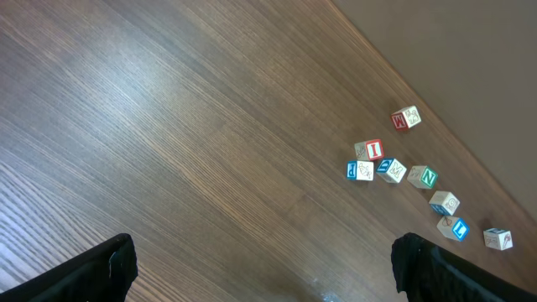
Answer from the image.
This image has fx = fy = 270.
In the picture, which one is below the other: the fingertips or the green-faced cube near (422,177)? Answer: the fingertips
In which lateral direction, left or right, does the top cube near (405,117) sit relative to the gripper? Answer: right
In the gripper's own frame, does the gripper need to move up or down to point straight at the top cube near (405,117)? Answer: down
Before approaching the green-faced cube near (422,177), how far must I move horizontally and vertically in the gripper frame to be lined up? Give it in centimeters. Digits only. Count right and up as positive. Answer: (25.9, -16.9)
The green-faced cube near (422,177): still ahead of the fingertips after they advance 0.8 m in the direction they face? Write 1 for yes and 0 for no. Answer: 0
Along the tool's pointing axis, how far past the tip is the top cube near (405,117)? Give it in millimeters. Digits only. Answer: 368
